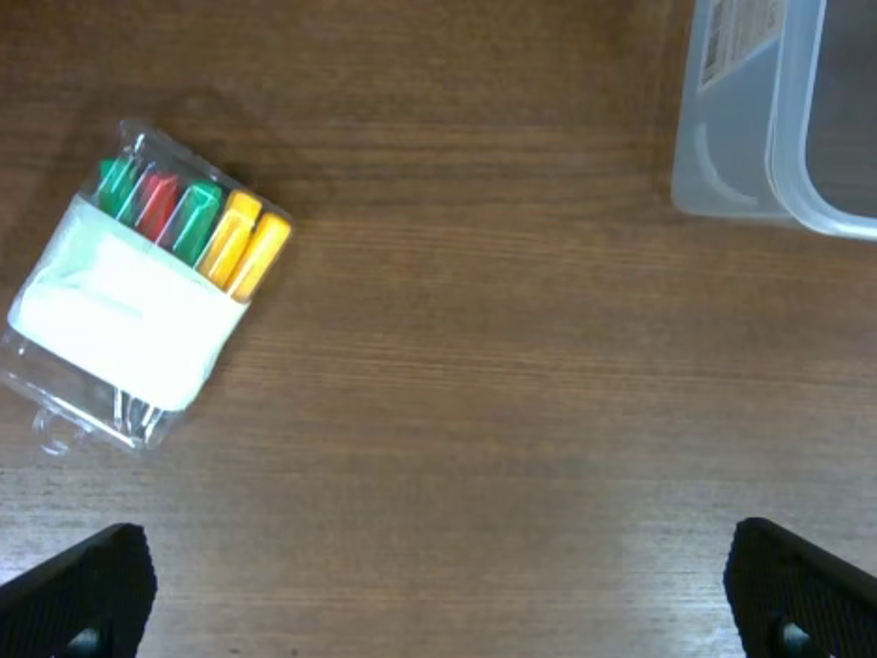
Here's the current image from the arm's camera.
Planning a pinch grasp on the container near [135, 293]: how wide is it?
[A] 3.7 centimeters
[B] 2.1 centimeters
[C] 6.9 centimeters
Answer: [C]
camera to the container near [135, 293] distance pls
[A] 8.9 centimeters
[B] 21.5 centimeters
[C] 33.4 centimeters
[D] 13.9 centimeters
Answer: [B]
